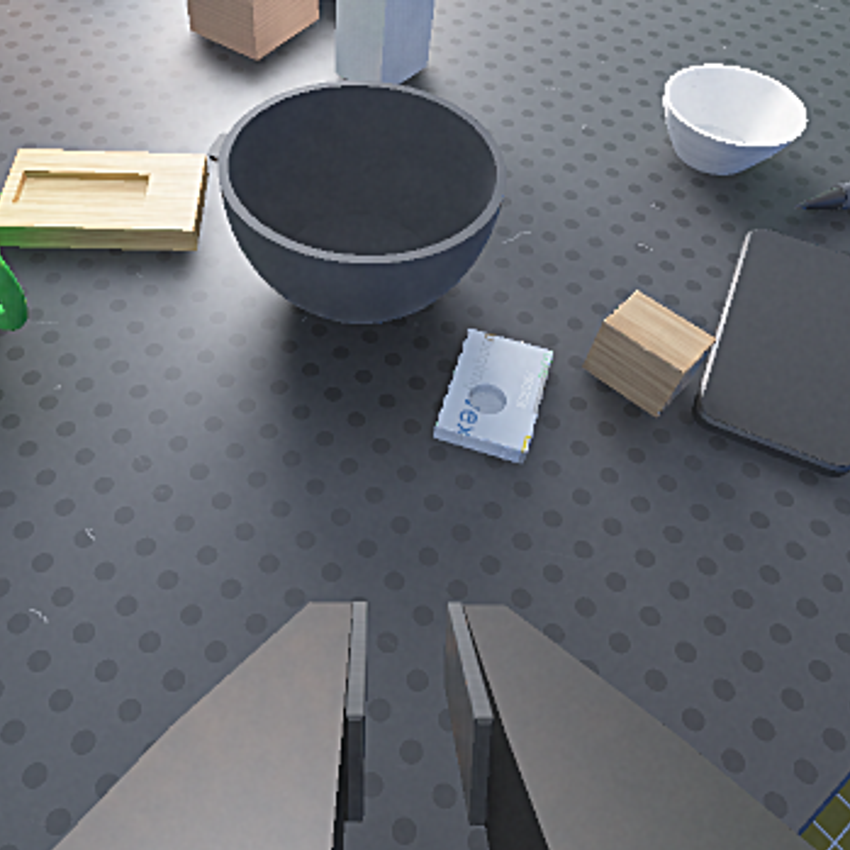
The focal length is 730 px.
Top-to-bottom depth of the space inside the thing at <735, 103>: 0.029 m
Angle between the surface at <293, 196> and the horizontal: 57 deg
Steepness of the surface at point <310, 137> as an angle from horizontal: 77 deg
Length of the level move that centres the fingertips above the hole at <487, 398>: 0.174 m
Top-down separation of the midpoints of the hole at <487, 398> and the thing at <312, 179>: 0.105 m
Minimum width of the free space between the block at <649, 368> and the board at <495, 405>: 0.016 m
